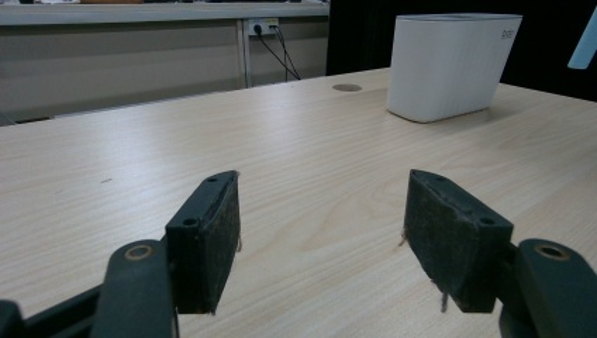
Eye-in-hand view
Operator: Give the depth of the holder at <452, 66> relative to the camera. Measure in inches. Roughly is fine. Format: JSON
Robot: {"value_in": 13}
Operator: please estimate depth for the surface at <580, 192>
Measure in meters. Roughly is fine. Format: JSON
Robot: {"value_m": 0.25}
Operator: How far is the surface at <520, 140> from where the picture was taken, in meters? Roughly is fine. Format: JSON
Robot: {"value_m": 0.33}
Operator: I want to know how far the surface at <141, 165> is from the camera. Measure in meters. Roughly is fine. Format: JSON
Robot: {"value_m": 0.27}
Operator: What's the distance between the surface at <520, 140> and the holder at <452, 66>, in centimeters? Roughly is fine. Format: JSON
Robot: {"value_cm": 11}
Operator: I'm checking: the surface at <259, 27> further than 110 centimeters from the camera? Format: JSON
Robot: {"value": true}
